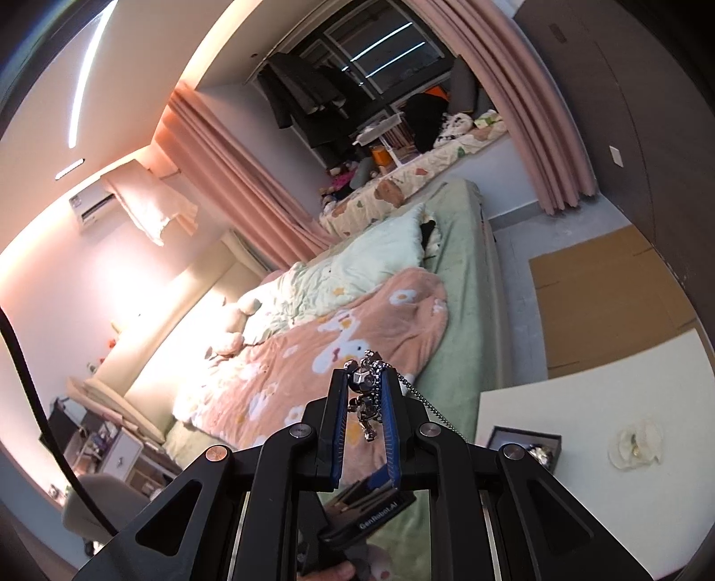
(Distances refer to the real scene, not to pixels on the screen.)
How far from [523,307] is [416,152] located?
53.33 inches

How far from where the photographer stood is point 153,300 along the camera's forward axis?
1.717m

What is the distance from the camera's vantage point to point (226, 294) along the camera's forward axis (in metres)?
2.215

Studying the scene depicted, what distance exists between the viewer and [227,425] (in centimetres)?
90.0

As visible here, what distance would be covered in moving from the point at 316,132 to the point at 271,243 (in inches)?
39.42

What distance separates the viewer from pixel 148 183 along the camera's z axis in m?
1.527

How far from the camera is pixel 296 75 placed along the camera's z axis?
1.569 metres

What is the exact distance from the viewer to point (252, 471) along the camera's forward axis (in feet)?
0.218

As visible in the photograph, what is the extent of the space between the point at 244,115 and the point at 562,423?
2.777 m

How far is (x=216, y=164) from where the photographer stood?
1.802 meters

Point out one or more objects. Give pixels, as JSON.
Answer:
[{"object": "silver chain necklace", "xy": [364, 405]}]

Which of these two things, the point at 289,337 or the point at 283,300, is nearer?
the point at 289,337

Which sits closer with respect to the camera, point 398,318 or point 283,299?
point 398,318

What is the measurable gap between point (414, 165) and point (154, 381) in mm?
2277

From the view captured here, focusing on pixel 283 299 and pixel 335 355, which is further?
pixel 283 299

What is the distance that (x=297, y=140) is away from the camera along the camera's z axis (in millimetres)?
2288

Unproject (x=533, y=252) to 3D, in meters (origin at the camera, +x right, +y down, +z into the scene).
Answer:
(0.944, -0.305, 1.279)

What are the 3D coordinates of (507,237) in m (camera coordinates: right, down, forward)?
(0.922, -0.442, 1.532)
